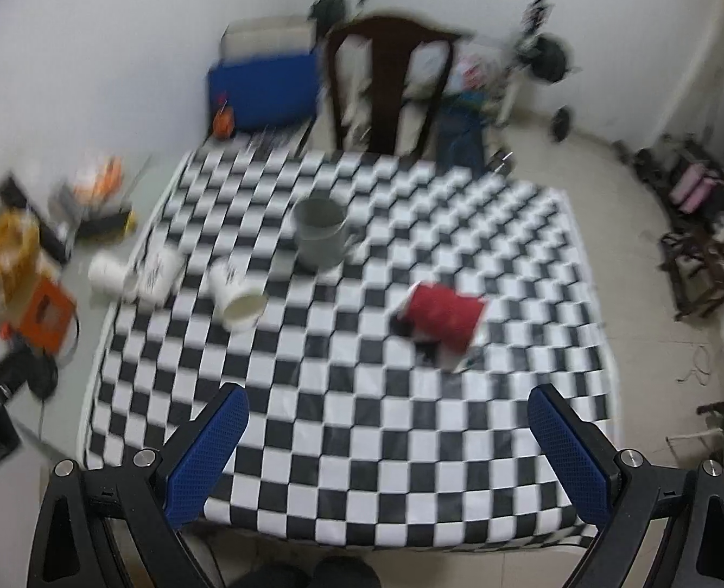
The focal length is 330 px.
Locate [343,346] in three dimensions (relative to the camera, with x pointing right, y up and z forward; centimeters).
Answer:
(-2.7, -7.7, 48.3)

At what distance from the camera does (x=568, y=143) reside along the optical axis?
2.075 meters

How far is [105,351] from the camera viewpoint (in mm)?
455

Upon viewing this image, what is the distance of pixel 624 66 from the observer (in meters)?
1.410

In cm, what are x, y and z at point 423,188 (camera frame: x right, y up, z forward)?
(12.2, 21.4, 64.6)

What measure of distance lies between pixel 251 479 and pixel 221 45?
1.476 metres

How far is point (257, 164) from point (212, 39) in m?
0.833

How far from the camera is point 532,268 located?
1.845 feet

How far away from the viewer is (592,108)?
72.24 inches

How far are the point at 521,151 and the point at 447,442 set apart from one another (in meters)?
2.133

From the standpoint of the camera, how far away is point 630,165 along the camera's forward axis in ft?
6.725

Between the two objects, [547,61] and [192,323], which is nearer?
[192,323]

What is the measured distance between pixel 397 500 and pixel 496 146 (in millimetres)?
2103

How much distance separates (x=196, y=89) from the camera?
0.977m

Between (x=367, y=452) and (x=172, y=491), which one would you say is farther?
(x=367, y=452)

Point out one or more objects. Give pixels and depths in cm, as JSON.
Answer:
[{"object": "grey mug", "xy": [318, 234], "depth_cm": 45.7}, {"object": "red ribbed cup", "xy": [444, 315], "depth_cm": 43.8}, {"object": "checkered tablecloth", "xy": [347, 410], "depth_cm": 43.8}]

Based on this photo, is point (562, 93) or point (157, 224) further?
point (562, 93)

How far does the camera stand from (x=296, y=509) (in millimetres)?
368
